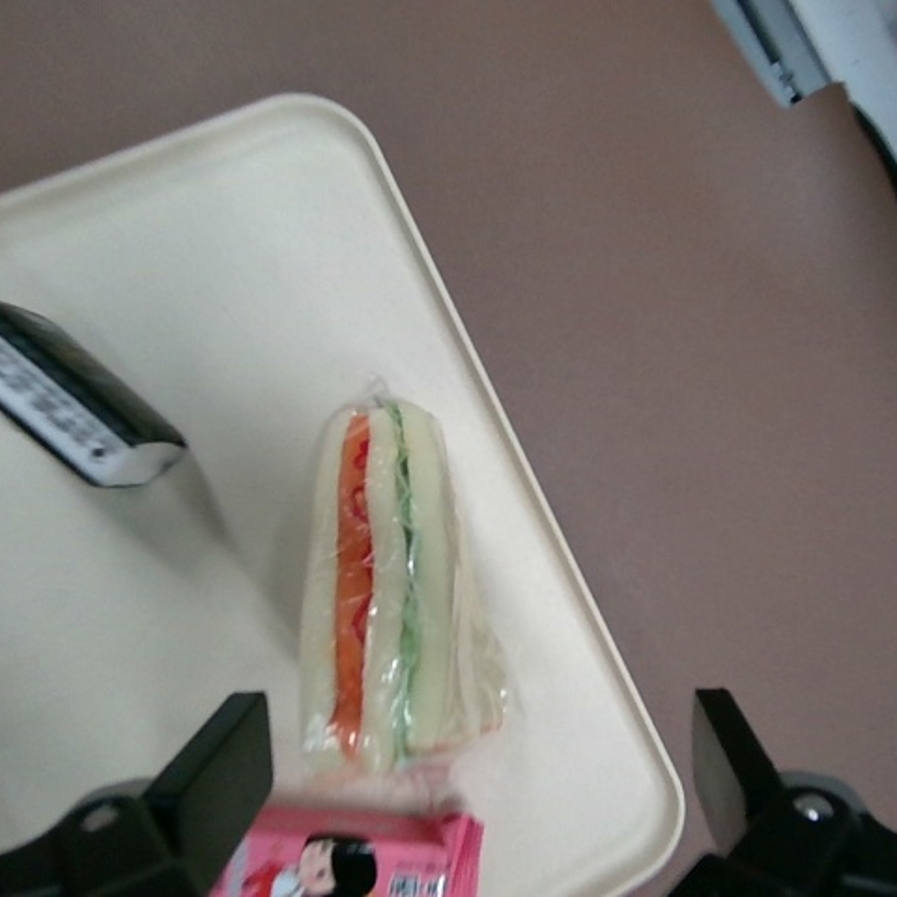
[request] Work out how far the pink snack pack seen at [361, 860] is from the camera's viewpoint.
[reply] 277 millimeters.
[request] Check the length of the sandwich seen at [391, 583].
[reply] 144 millimeters.
